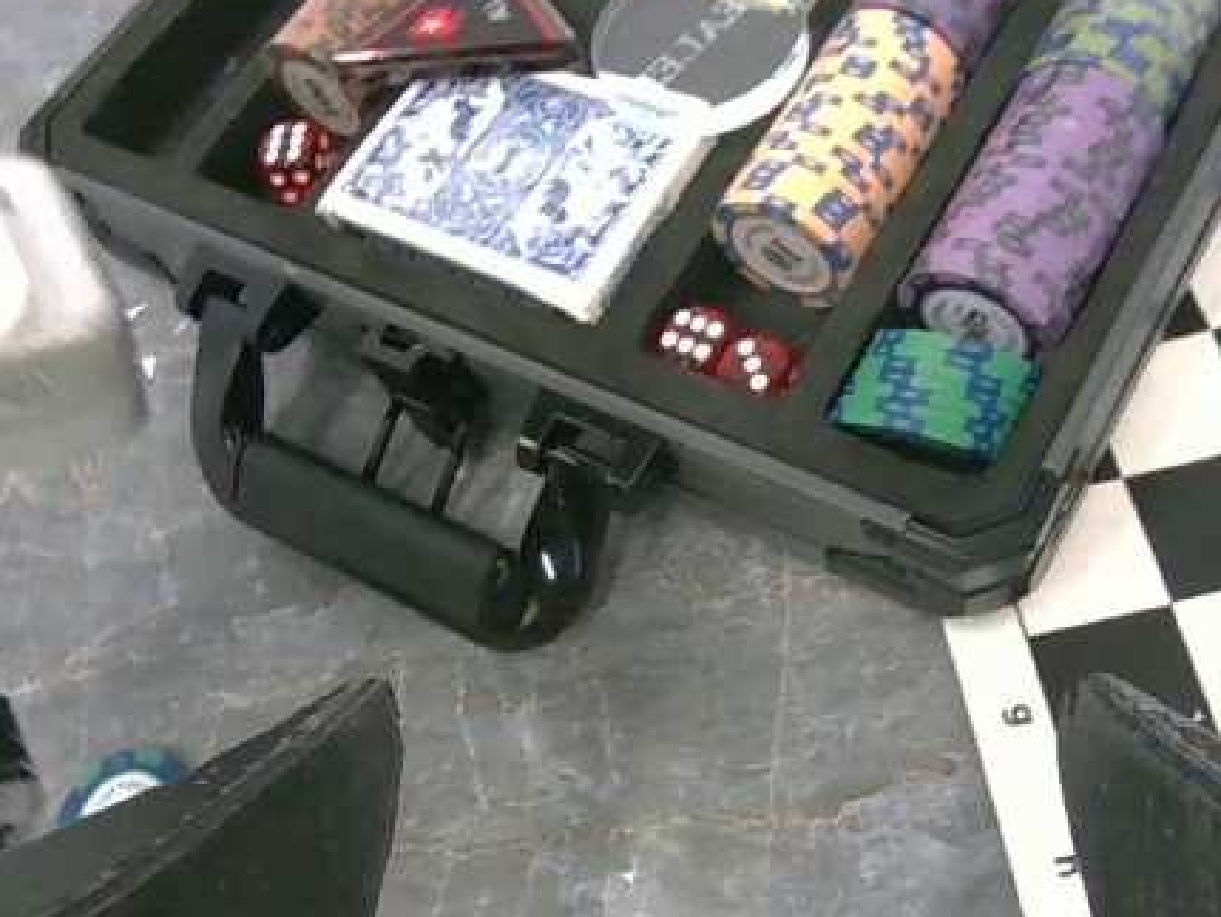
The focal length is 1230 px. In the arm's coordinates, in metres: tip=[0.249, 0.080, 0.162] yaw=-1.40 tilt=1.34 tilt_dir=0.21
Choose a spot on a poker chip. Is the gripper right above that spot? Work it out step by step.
Poker chip: pixel (841, 146)
Going straight down, the gripper lands at: (841, 914)
Gap right in the picture ≈ 0.013 m
Gap up in the picture ≈ 0.168 m
Picture right, in the arm's axes = (cos(yaw), sin(yaw)) = (cos(-1.40), sin(-1.40)) = (0.170, -0.985)
Picture up, in the arm's axes = (-sin(yaw), cos(yaw)) = (0.985, 0.170)
Move = gap right × picture right + gap up × picture up = 0.013 × (0.170, -0.985) + 0.168 × (0.985, 0.170) = (0.168, 0.016) m
New position = tip + move = (0.249, 0.080) + (0.168, 0.016) = (0.417, 0.096) m
Length of the move = √(0.168² + 0.016²) = 0.169 m
Lined up (within 0.02 m)? 0.169 ≥ 0.02, so no
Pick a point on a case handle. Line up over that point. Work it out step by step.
Case handle: pixel (509, 597)
Going straight down, the gripper lands at: (841, 914)
Gap right in the picture ≈ -0.080 m
Gap up in the picture ≈ 0.078 m
Picture right, in the arm's axes = (cos(yaw), sin(yaw)) = (cos(-1.40), sin(-1.40)) = (0.170, -0.985)
Picture up, in the arm's axes = (-sin(yaw), cos(yaw)) = (0.985, 0.170)
Move = gap right × picture right + gap up × picture up = -0.080 × (0.170, -0.985) + 0.078 × (0.985, 0.170) = (0.063, 0.092) m
New position = tip + move = (0.249, 0.080) + (0.063, 0.092) = (0.312, 0.172) m
Length of the move = √(0.063² + 0.092²) = 0.112 m
Lined up before the move (within 0.02 m)? 0.112 ≥ 0.02, so no
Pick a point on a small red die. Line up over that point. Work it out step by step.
Small red die: pixel (299, 146)
Going straight down, the gripper lands at: (841, 914)
Gap right in the picture ≈ -0.145 m
Gap up in the picture ≈ 0.214 m
Picture right, in the arm's axes = (cos(yaw), sin(yaw)) = (cos(-1.40), sin(-1.40)) = (0.170, -0.985)
Picture up, in the arm's axes = (-sin(yaw), cos(yaw)) = (0.985, 0.170)
Move = gap right × picture right + gap up × picture up = -0.145 × (0.170, -0.985) + 0.214 × (0.985, 0.170) = (0.186, 0.179) m
New position = tip + move = (0.249, 0.080) + (0.186, 0.179) = (0.435, 0.259) m
Length of the move = √(0.186² + 0.179²) = 0.258 m
Lined up before the move (within 0.02 m)? 0.258 ≥ 0.02, so no
